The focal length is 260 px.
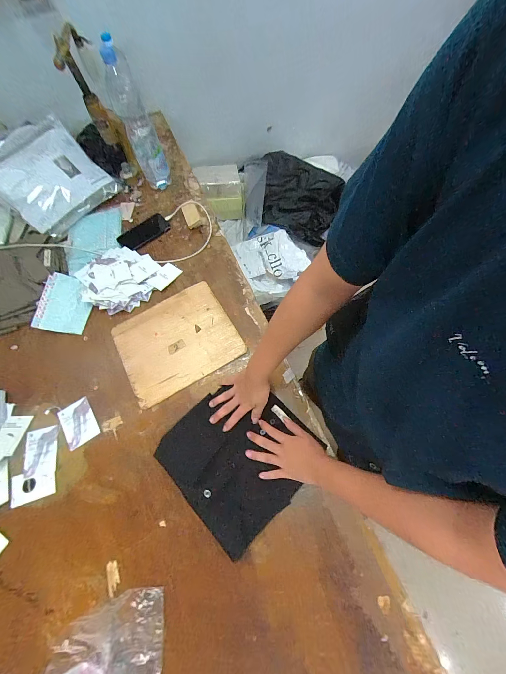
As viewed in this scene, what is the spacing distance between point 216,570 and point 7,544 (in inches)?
16.43

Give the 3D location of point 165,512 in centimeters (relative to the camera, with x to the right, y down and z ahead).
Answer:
(-17.8, 35.6, 53.6)

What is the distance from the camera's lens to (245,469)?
0.543m

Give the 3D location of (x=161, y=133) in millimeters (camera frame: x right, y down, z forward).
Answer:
(-355, -793, 1007)

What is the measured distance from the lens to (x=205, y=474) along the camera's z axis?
0.534 m

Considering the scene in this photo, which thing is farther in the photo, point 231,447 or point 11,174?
point 11,174

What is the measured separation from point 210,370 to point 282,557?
1.306 feet

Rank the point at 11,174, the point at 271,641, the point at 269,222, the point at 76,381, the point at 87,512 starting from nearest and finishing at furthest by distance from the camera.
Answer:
the point at 271,641, the point at 87,512, the point at 76,381, the point at 11,174, the point at 269,222

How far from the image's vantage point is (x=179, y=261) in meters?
0.777

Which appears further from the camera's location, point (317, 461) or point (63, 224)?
point (63, 224)

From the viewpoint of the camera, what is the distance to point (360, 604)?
0.467 meters

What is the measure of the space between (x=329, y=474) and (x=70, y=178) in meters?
1.062

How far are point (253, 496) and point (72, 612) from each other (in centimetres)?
37.3

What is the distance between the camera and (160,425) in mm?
597

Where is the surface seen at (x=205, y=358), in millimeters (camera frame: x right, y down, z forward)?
(-118, 51, 651)

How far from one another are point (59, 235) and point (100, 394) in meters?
0.540

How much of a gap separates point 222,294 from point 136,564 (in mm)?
610

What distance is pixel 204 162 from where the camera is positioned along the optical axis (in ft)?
5.137

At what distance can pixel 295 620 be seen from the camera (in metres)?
0.465

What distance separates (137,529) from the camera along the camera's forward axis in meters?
0.526

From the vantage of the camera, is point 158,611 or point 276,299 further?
point 276,299

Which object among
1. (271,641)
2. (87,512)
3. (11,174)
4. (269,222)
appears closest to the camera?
(271,641)

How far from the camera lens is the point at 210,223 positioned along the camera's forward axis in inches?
32.18
